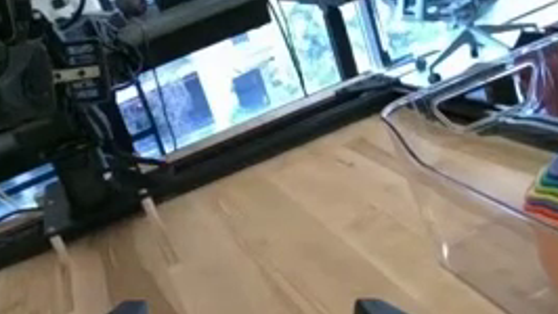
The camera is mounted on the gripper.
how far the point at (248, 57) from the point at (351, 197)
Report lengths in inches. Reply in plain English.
A string stretched from the point at (248, 57) to the point at (351, 197) would measure 89 in.
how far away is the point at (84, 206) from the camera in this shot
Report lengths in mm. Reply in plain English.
The estimated depth of the point at (84, 206) from the camera is 739 mm.
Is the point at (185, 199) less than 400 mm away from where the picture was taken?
nope
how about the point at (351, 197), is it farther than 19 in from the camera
yep
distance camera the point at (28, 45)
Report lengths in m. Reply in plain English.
The point at (28, 45) is at a depth of 0.54 m.
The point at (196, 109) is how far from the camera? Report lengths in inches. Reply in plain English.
The distance between the lens and the point at (196, 109) is 111 in.
